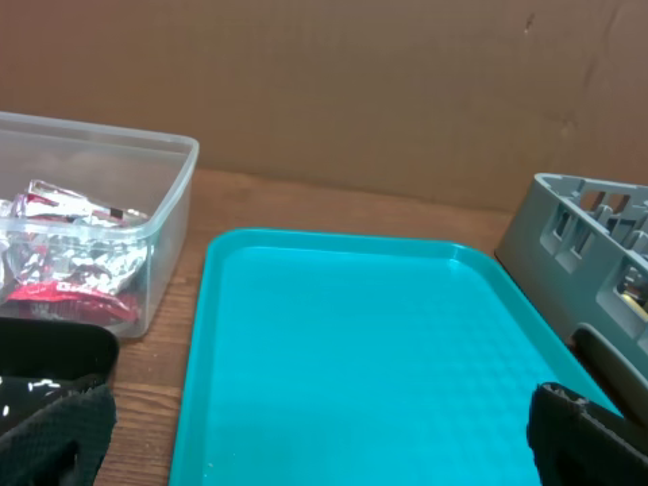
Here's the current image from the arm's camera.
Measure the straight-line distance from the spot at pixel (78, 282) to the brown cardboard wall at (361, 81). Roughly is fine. approx. 42 cm
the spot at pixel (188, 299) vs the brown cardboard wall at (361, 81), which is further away the brown cardboard wall at (361, 81)
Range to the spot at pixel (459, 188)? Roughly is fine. approx. 63 cm
